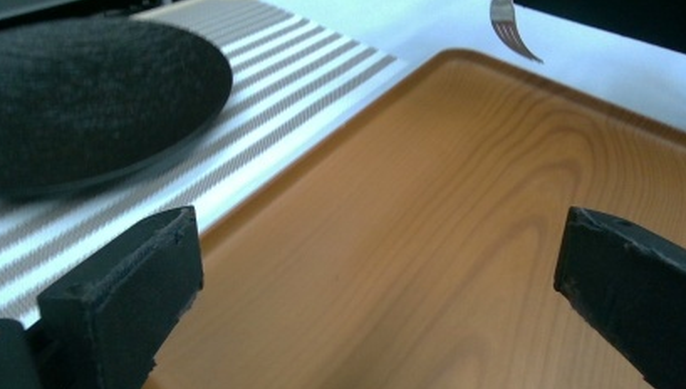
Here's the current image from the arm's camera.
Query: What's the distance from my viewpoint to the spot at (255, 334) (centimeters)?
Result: approx. 17.1 cm
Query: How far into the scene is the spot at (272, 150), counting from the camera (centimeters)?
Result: approx. 26.1 cm
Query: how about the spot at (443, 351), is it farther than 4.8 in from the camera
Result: yes
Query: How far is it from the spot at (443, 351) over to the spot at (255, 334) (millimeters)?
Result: approx. 89 mm
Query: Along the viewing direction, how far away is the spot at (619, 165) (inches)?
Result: approx. 10.8 in
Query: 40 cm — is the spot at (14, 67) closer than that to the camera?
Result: yes
